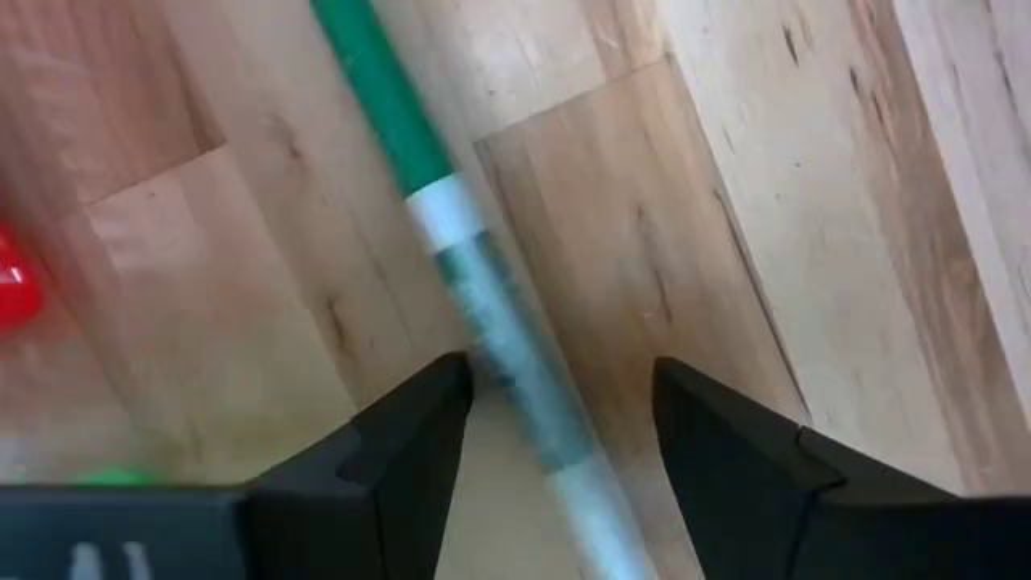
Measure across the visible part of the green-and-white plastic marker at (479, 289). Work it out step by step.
Physical span ≈ 1.0 cm
Edge pixels: (457, 301), (510, 274)
Apparent span = √((510 - 457)² + (301 - 274)²) = 59 px
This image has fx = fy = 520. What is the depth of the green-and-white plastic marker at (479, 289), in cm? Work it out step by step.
Depth = focal length × physical span / apparent span = 520 × 1.0 / 59 = 8.8 cm
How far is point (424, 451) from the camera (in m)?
0.074
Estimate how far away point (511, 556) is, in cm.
9.8
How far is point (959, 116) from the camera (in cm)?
9.2
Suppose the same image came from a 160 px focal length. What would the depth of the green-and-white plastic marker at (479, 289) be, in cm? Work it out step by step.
Depth = focal length × physical span / apparent span = 160 × 1.0 / 59 = 2.7 cm
